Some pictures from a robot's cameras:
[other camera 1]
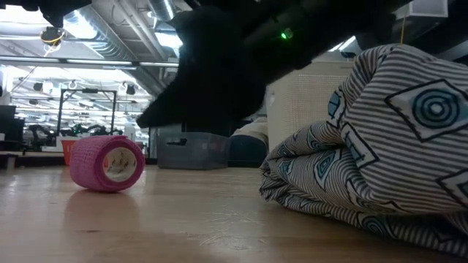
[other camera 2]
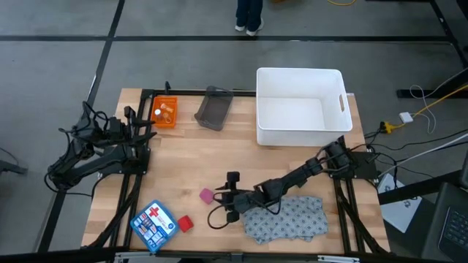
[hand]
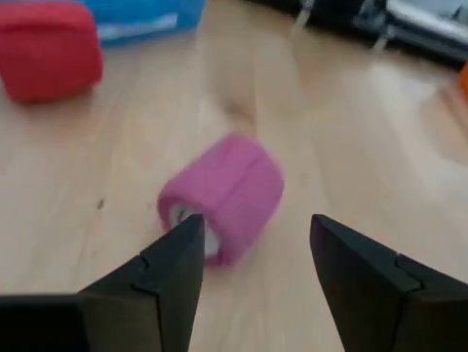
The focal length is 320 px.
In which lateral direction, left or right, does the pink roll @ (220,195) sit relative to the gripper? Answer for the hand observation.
left
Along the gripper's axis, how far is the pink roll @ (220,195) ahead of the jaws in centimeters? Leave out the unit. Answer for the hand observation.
2.4
